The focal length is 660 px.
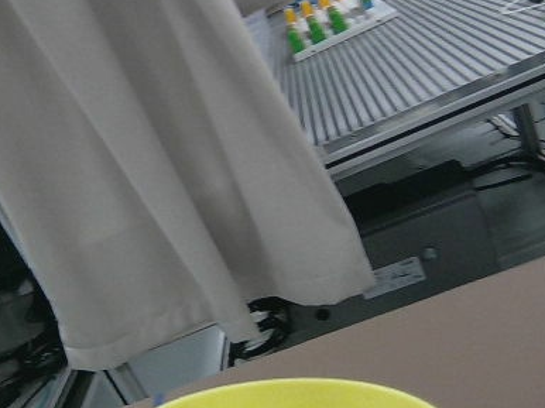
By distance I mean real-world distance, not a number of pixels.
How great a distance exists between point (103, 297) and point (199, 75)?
18.10 inches

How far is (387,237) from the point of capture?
1394 millimetres

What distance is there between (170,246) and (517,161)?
58.46 inches

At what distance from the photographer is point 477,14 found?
1.397m

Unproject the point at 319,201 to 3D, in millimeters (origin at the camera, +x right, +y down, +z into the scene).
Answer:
(75, -4, 1048)

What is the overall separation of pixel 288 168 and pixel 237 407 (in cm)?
89.2

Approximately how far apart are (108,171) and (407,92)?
53.6cm

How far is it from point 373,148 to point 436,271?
0.478 metres

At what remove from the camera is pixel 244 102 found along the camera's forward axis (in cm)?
102.1

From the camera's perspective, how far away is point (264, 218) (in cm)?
108.9

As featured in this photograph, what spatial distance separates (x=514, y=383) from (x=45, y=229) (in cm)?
91.3

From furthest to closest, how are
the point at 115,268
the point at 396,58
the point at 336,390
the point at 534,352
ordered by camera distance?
the point at 396,58
the point at 115,268
the point at 534,352
the point at 336,390

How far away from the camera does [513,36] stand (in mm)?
1145

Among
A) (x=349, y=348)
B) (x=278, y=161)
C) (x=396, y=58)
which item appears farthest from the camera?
(x=396, y=58)

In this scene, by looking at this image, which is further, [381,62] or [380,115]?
[381,62]

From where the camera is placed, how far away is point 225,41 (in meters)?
0.961

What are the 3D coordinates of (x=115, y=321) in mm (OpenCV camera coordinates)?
(-295, 220, 1212)

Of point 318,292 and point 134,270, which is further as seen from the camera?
point 134,270

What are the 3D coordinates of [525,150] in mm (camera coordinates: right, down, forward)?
(856, -181, 2267)

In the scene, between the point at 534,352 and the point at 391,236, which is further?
the point at 391,236

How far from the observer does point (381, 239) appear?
4.580 ft

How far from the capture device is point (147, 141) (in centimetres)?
102.0

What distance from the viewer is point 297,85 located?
1.568 m
